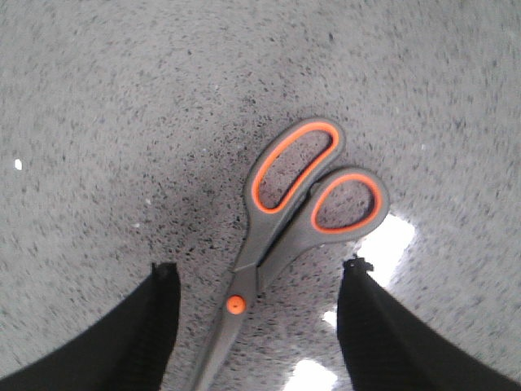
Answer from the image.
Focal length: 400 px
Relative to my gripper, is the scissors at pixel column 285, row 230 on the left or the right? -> right
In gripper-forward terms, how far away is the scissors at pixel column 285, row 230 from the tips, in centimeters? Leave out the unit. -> 11
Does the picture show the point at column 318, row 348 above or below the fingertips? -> below
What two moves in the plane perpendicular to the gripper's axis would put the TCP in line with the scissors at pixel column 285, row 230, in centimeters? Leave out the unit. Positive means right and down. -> [2, 4]
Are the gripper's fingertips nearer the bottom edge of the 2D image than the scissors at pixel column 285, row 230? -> yes
